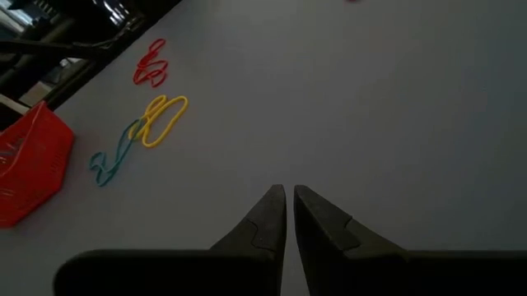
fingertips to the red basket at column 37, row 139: 14.5 in.
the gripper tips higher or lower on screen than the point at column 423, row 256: Higher.
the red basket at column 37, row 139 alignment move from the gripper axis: 11.6 in to the left and 1.9 in down.
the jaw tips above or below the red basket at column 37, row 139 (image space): Below.
